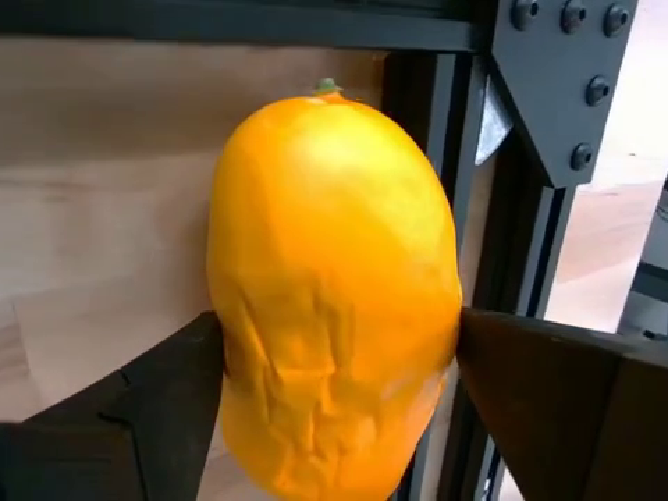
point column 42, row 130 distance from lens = 90mm
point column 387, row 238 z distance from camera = 87mm
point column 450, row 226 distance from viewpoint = 101mm
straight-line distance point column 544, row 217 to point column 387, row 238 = 98mm
